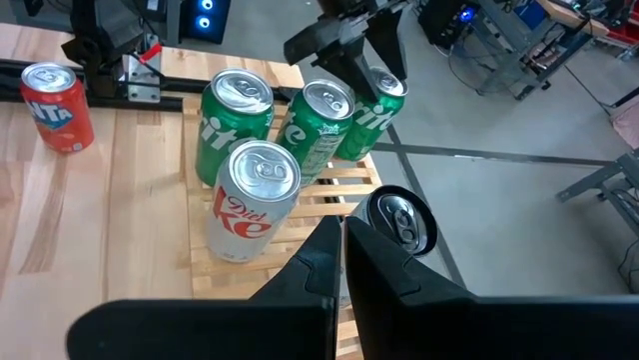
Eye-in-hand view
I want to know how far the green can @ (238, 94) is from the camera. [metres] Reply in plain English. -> From the lens, the green can @ (238, 94) is about 0.272 metres away.
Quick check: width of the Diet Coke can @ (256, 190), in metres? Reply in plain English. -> The Diet Coke can @ (256, 190) is approximately 0.058 metres in width.
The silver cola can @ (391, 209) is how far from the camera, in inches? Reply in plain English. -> The camera is separated from the silver cola can @ (391, 209) by 8.6 inches.
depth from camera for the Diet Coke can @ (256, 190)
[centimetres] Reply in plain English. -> The distance between the lens and the Diet Coke can @ (256, 190) is 23.0 centimetres.
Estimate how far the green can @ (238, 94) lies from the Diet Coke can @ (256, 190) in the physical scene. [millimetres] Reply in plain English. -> Between the Diet Coke can @ (256, 190) and the green can @ (238, 94), the distance is 92 millimetres.
